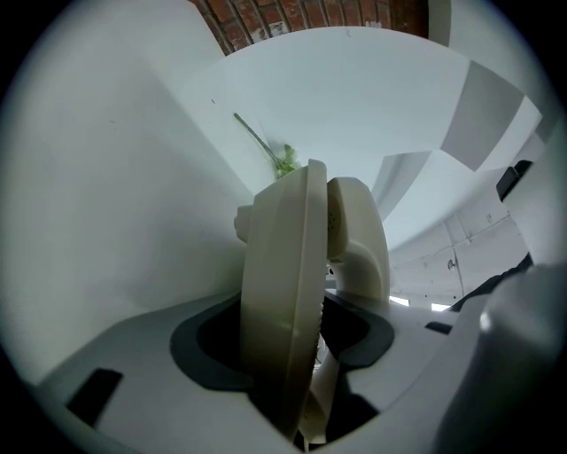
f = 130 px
1. how far away is the surface at <403, 207> from the camera in this shot
Measure in m. Just the number.
0.760
2. Report the depth value at the surface at <246, 120>. Measure in m. Just the number.
0.220
3. How much deeper does the surface at <329, 120> sit in the image than the surface at <171, 135>? Measure in m. Just the number.
0.234
4. I'd like the distance from the camera to the surface at <332, 155>. Measure in m. Just the number.
0.412
5. How far into the scene is the surface at <263, 165>, counting from the camera? Measure in m. Just the number.
0.280
6. Tell me the distance from the camera to the surface at <376, 191>. Measure in m. Just the number.
0.854
7. how far the surface at <403, 207> from the surface at <246, 120>
Measure in m. Just the number.
1.075
